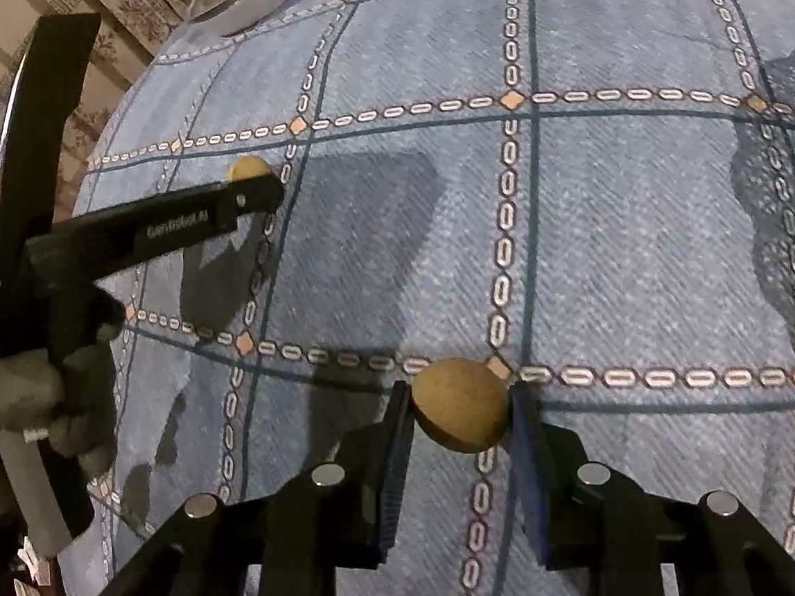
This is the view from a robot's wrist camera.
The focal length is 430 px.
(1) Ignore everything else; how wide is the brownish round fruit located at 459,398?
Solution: 26 mm or so.
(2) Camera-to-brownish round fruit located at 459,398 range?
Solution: 111 mm from the camera.
